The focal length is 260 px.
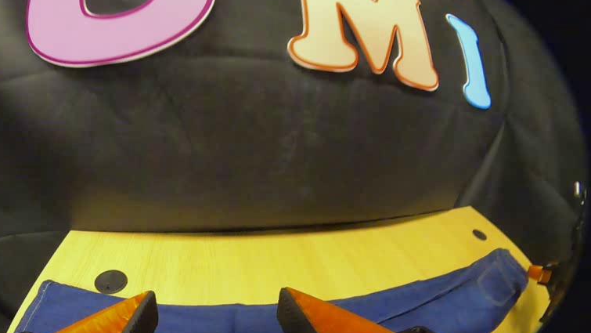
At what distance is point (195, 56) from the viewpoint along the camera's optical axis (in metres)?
0.259

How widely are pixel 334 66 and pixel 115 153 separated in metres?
0.343

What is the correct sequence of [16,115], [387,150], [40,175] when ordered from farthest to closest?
[387,150]
[40,175]
[16,115]

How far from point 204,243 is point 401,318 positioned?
0.367m

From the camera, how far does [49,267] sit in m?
0.231

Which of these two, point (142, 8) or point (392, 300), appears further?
point (392, 300)

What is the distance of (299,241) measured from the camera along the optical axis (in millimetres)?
454

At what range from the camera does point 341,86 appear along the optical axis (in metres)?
0.354

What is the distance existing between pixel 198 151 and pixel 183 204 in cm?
11.1

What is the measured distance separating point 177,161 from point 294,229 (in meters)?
0.281

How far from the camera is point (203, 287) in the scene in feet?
0.991

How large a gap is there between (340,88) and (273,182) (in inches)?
7.71

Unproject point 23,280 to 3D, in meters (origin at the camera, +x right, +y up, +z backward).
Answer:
(-0.629, -0.308, -0.263)

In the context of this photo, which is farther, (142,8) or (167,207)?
(167,207)

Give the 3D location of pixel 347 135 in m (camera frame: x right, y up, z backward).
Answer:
(0.085, 0.056, -0.398)

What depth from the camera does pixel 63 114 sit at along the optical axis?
0.224 meters

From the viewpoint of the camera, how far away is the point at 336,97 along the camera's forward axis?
1.180ft

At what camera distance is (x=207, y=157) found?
0.333 metres

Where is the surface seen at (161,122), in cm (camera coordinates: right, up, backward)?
(-16.7, 6.9, -28.5)

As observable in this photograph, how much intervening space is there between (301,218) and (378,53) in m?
0.356

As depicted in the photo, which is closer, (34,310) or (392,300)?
(34,310)

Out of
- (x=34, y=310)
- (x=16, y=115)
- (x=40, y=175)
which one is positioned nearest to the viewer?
(x=34, y=310)

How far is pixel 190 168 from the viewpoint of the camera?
0.334m
